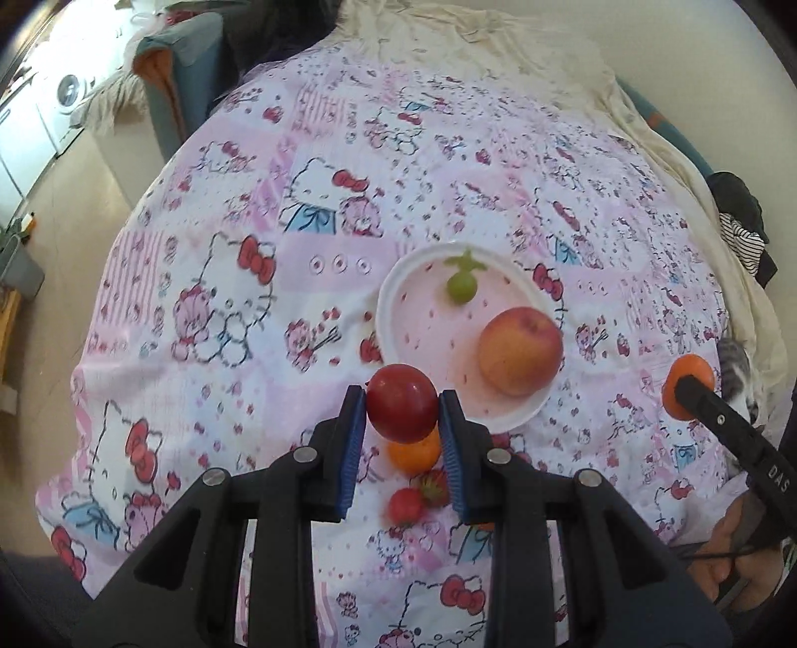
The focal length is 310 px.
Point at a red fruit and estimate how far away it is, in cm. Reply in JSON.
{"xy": [399, 395], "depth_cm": 11.3}
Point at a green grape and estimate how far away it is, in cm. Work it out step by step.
Pixel: (463, 284)
Edges: (449, 295), (476, 278)
Span in pixels = sqrt((476 - 449)^2 + (295 - 278)^2) = 32 px
Physical span: about 3.3 cm
Distance = focal length * physical span / span in pixels = 310 * 3.3 / 32 = 32.0 cm
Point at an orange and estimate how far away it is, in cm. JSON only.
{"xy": [419, 457], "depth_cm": 21.4}
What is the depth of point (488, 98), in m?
0.558
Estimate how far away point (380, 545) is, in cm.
18.5
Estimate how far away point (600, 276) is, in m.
0.365
